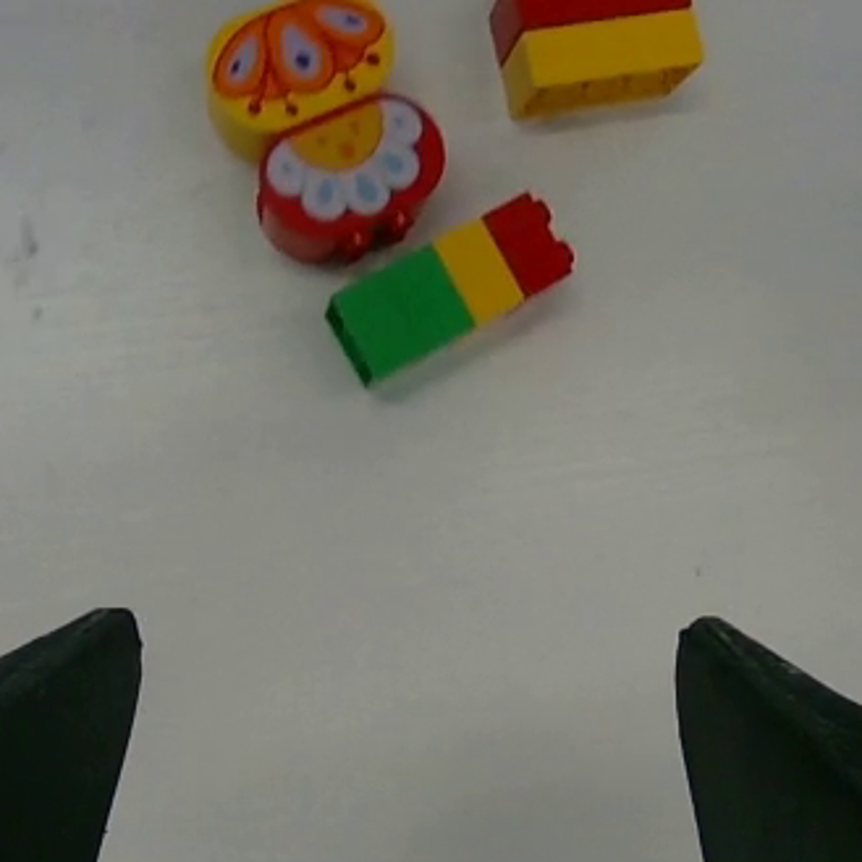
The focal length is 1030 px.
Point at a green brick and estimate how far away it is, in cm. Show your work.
Pixel: (399, 313)
Edge pixels: (341, 345), (451, 285)
Span in pixels = √((451 - 341)² + (345 - 285)²) = 125 px
Physical span ≈ 4.1 cm
Distance = focal length × physical span / span in pixels = 1030 × 4.1 / 125 = 33.8 cm
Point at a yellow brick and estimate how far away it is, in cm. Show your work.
Pixel: (467, 252)
Edge pixels: (455, 228), (502, 316)
Span in pixels = √((502 - 455)² + (316 - 228)²) = 100 px
Physical span ≈ 3.3 cm
Distance = focal length × physical span / span in pixels = 1030 × 3.3 / 100 = 34.0 cm
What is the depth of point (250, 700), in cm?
35.3
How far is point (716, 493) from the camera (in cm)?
38.6
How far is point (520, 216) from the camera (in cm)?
34.2
